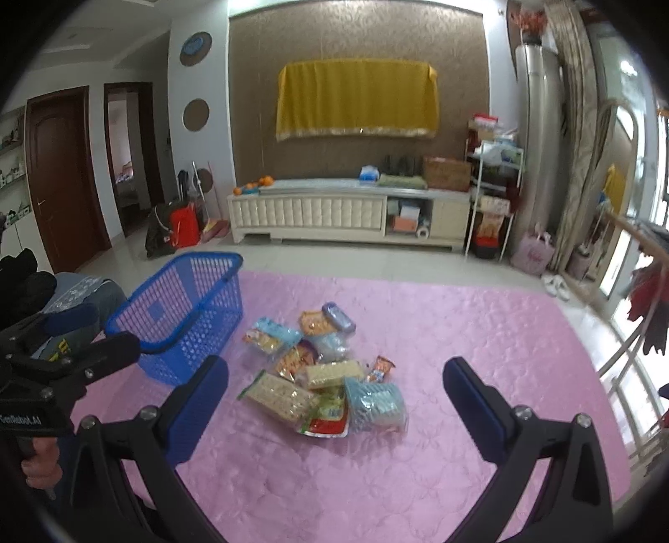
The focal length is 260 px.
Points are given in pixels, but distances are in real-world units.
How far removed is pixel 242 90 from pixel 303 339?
79.25 inches

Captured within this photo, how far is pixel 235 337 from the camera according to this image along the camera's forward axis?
1.414ft

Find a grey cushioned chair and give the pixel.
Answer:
(80,300)

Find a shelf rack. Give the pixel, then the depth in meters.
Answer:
[494,200], 1.322 meters

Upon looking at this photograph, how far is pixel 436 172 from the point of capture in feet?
4.681

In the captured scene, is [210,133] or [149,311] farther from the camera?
[210,133]

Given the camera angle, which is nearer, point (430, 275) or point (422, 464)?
point (422, 464)

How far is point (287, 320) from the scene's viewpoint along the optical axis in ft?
1.547

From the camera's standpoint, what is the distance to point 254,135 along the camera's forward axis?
1.668 meters

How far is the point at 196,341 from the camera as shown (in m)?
0.323

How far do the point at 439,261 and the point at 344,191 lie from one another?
739 mm

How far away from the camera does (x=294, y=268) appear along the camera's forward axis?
147.3 cm

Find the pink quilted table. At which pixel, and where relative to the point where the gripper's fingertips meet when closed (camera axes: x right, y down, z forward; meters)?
(460, 334), offset (0.229, 0.055, 0.296)

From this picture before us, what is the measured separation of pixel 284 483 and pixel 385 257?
1.446 meters

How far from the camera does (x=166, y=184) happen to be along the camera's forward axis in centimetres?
263.8

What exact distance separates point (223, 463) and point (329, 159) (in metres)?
1.875

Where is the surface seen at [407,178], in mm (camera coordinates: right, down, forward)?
(466, -680, 1503)

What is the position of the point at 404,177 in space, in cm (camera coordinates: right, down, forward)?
(45.1, -69.4, 151.9)

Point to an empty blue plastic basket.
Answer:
(184, 309)

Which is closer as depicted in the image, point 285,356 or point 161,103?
point 285,356

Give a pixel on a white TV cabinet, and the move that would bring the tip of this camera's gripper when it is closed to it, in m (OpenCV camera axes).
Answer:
(347, 213), offset (0.077, -0.494, 1.469)

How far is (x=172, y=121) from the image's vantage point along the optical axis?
156.2 centimetres
